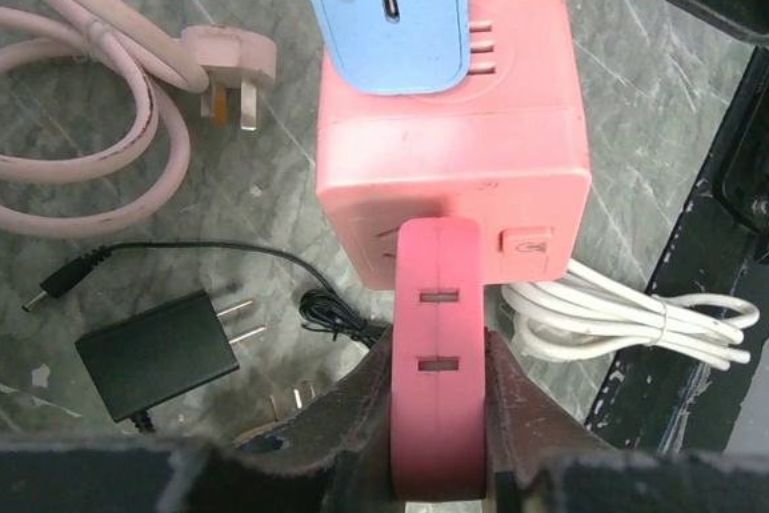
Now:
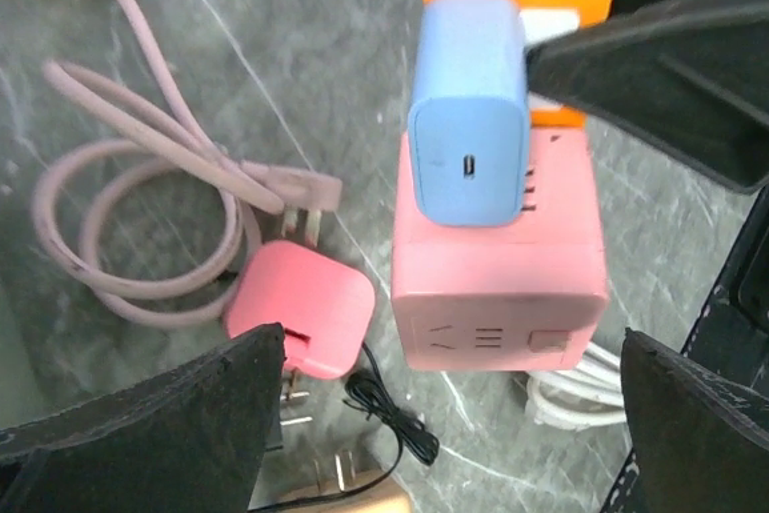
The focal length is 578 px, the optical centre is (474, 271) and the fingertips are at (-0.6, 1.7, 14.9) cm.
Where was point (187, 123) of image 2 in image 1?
out of view
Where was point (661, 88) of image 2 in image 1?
out of view
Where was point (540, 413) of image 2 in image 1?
[527, 348]
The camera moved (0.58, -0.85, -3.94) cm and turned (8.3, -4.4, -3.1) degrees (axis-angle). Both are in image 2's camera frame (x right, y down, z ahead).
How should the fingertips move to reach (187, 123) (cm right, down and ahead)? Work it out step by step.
In image 1: out of view, so can't triangulate
Depth ≈ 27.5 cm
Right of the camera ≈ -13.8 cm
Down from the camera ≈ -7.1 cm
Offset = (right, down, depth) − fingertips = (-13.8, -7.1, 27.5) − (-0.6, 1.7, 14.9) = (-13.2, -8.8, 12.6) cm
If I closed now, would that point be between the fingertips? no
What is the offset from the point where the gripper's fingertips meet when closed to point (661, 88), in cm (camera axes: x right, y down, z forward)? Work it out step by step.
In image 1: out of view, so can't triangulate
Depth ≈ 16.1 cm
Right of the camera = (x − centre x) × depth ÷ focal length = (661 − 474) × 16.1 ÷ 578 = 5.2 cm
Down from the camera = (y − centre y) × depth ÷ focal length = (88 − 271) × 16.1 ÷ 578 = -5.1 cm
Offset = (right, down, depth) − fingertips = (5.2, -5.1, 16.1) − (-0.6, 1.7, 14.9) = (5.8, -6.8, 1.2) cm
If I closed now, would that point be between the fingertips? no
